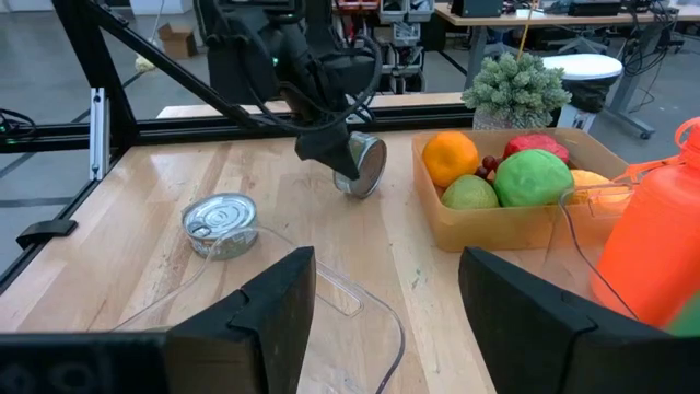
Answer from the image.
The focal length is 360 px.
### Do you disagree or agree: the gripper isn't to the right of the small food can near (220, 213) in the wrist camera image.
disagree

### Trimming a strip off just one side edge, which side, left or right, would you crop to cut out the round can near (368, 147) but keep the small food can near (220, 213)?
right

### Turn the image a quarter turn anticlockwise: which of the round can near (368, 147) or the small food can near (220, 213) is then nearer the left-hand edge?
the round can

